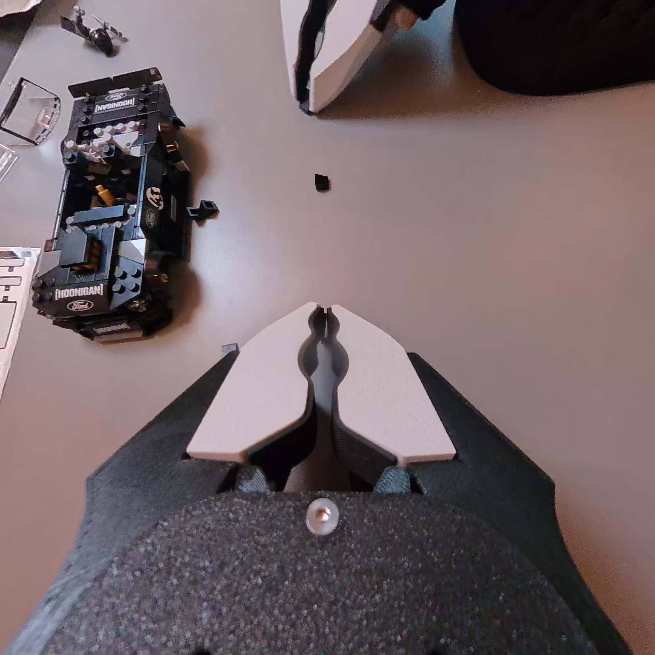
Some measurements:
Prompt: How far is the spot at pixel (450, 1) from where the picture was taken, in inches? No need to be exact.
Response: It's roughly 8in from the lens.

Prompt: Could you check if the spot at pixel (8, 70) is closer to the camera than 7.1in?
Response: No.

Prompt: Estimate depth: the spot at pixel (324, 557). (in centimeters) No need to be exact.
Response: That's 4cm.

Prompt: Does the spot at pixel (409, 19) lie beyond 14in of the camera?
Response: No.

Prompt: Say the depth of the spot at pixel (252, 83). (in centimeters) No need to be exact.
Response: Maybe 20cm.

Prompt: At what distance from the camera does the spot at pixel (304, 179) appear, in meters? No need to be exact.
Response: It's 0.18m away.

